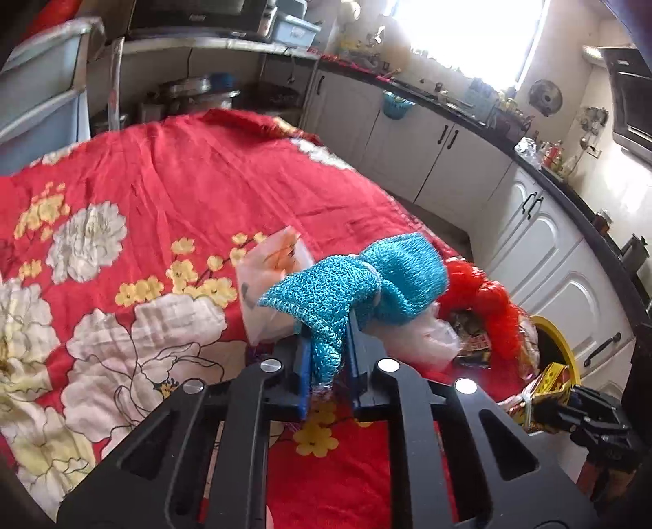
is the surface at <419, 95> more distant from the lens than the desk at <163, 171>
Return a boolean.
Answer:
True
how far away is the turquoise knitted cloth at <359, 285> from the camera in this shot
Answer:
The turquoise knitted cloth at <359, 285> sits 12.5cm from the camera.
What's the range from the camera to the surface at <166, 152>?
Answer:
The surface at <166, 152> appears at a camera distance of 30.2cm.
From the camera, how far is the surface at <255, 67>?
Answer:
The distance between the lens and the surface at <255, 67> is 117.6cm.
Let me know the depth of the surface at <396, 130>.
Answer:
Looking through the camera, the surface at <396, 130> is about 125.4cm away.
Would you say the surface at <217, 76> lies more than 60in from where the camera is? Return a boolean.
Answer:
False
